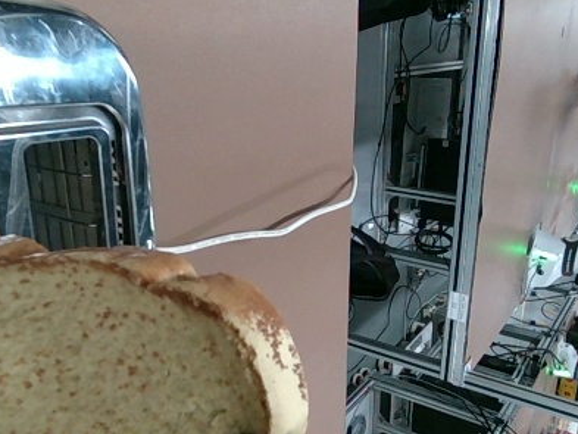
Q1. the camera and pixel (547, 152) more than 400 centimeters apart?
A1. no

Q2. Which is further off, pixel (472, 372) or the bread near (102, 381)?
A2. pixel (472, 372)

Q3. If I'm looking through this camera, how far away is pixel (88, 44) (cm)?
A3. 24.6 centimeters

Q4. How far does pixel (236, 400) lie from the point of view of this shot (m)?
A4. 0.147 meters

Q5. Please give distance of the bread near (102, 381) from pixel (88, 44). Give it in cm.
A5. 14.7 centimeters

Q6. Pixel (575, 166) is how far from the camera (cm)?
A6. 232.6 centimeters

